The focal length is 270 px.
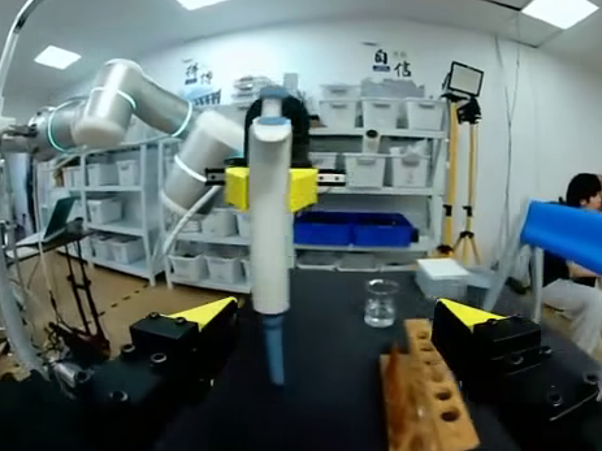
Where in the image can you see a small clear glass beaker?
[381,304]

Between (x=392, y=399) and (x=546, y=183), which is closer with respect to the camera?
(x=392, y=399)

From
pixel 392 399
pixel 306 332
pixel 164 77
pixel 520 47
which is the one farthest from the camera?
pixel 164 77

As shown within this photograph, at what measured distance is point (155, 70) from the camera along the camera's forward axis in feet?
8.511

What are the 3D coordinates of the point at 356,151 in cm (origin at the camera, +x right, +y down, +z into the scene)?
(47.2, -63.5, 225.6)

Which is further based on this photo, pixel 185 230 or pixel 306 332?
pixel 185 230

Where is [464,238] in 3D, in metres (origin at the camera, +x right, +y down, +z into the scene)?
(1.270, 0.120, 1.872)

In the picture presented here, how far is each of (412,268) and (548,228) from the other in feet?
6.536

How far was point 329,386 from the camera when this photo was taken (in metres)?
0.350

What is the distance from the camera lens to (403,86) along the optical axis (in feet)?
6.970

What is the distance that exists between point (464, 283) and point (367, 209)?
1.899m

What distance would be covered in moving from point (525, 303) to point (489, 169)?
217.5 centimetres

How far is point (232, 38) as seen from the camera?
235.9 centimetres

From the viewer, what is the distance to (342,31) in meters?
2.140

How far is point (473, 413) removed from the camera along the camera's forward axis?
24.2 centimetres

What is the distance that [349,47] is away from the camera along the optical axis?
2163 mm

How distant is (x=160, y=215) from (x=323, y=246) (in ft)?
4.872

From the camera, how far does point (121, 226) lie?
246.5cm
